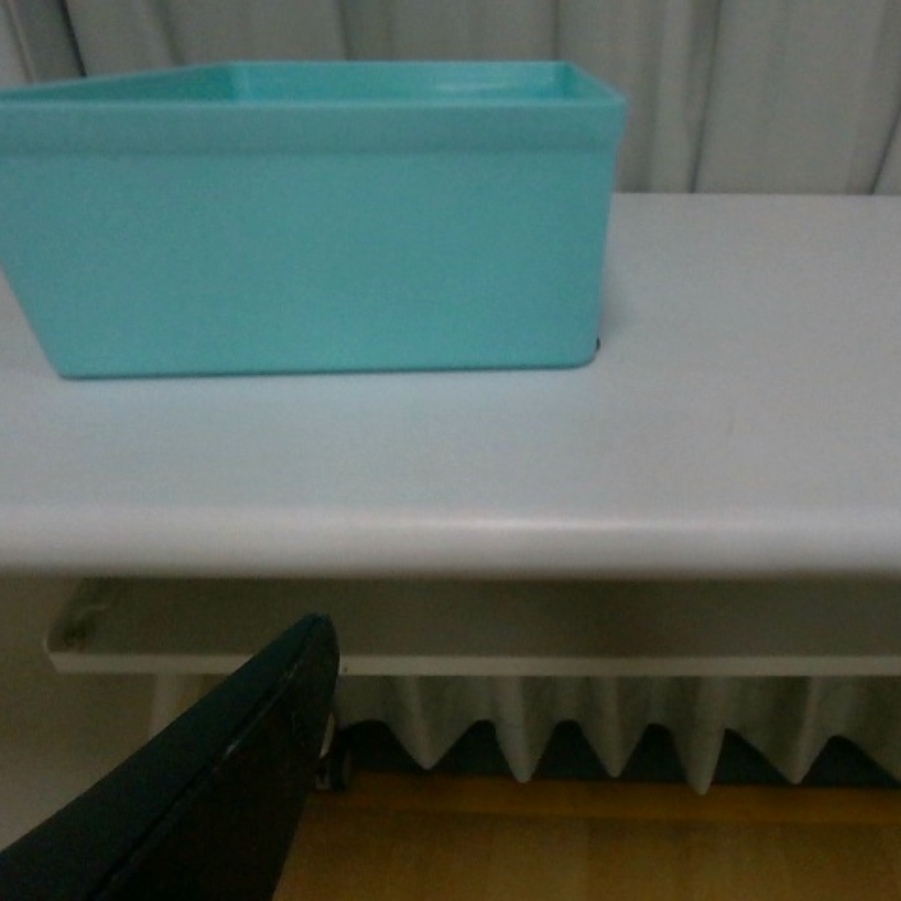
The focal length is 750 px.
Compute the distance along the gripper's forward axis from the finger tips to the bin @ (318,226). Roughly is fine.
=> About 230 millimetres
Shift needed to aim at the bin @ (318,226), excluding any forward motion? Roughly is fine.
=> Left: 105 millimetres, up: 1 millimetre
